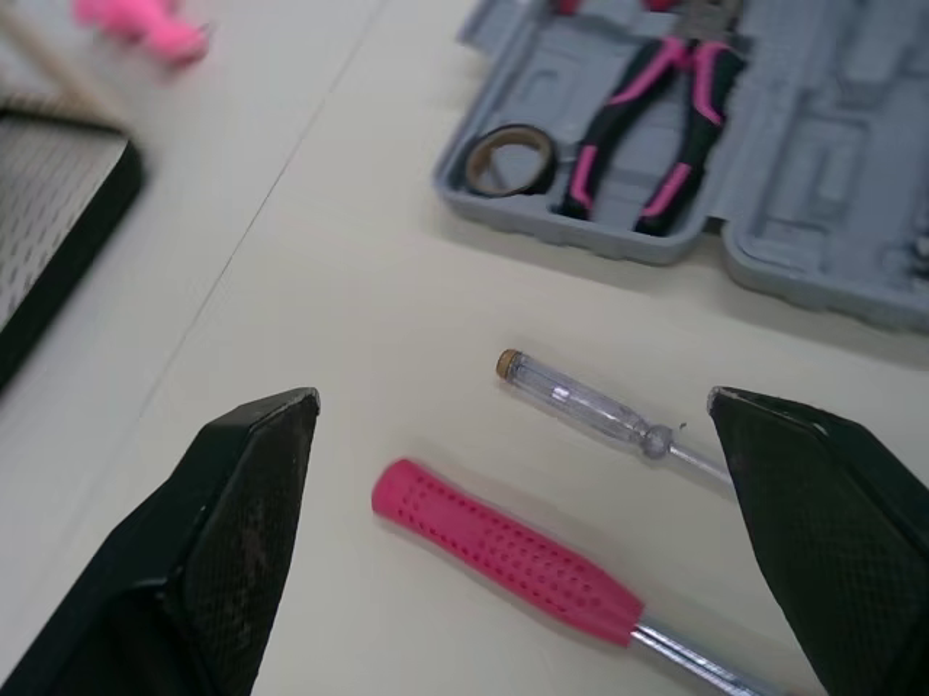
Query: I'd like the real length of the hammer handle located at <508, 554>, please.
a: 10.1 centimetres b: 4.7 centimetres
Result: a: 10.1 centimetres
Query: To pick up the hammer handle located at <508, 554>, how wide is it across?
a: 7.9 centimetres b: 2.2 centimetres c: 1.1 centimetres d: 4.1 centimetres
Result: b: 2.2 centimetres
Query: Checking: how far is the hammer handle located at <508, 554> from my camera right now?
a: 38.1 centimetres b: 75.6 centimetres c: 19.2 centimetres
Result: c: 19.2 centimetres
